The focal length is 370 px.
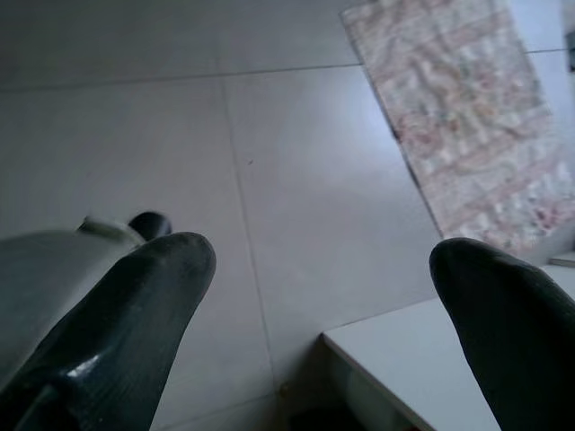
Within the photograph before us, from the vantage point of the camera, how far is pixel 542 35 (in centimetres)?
86.0

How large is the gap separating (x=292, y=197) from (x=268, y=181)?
5.4cm

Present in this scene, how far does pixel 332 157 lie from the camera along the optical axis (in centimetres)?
71.1

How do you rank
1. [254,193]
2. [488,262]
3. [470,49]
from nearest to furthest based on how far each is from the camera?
1. [488,262]
2. [254,193]
3. [470,49]

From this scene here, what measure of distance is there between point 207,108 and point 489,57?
0.644 m

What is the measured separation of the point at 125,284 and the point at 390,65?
78.9 centimetres

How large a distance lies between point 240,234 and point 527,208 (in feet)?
2.218

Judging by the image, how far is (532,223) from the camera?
0.851 meters

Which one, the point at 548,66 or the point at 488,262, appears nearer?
the point at 488,262

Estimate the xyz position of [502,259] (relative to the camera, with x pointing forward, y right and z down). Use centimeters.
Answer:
(7.8, 4.6, 1.0)

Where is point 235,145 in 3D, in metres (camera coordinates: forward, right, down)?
(0.660, -0.096, -0.123)

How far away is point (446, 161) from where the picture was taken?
2.572 ft

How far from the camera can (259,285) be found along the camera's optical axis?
26.32 inches

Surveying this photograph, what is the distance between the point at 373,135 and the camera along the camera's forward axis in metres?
0.735

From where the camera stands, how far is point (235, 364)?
651 mm

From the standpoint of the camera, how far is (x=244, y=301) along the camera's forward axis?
66.0 centimetres

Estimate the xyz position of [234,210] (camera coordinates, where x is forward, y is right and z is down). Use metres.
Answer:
(0.658, -0.097, -0.004)

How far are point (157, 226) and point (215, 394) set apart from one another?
31.3 centimetres

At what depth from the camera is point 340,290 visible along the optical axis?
0.713m

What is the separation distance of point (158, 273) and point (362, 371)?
0.540 m

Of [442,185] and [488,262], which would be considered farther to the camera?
[442,185]

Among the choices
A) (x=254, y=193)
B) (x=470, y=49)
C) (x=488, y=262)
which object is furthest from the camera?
(x=470, y=49)
